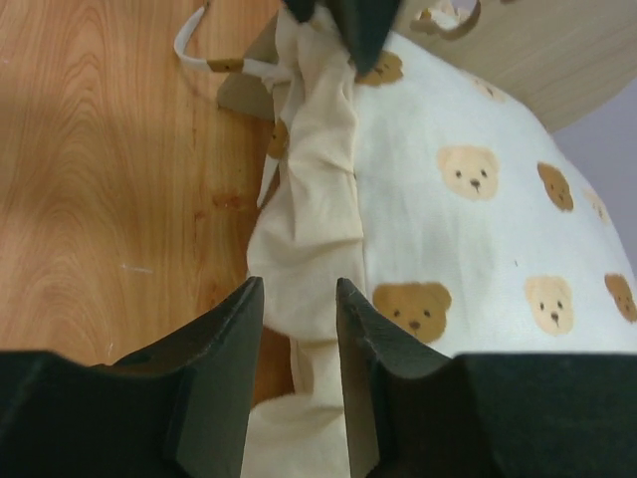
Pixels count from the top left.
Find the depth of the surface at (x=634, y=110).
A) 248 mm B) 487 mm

B) 487 mm

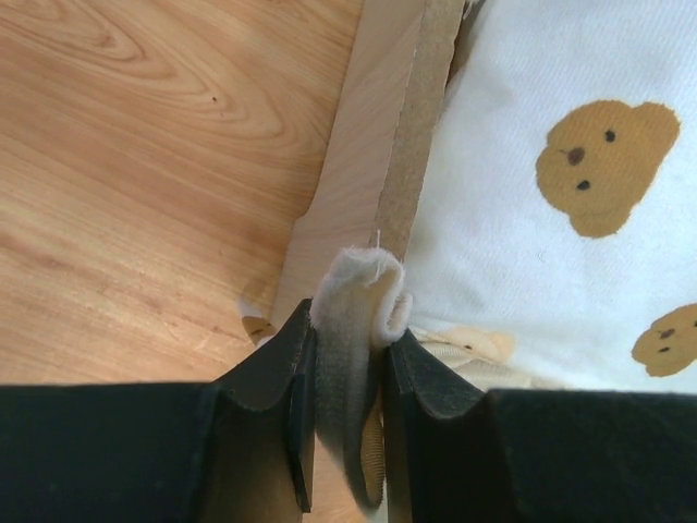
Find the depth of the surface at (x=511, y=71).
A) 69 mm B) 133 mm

B) 133 mm

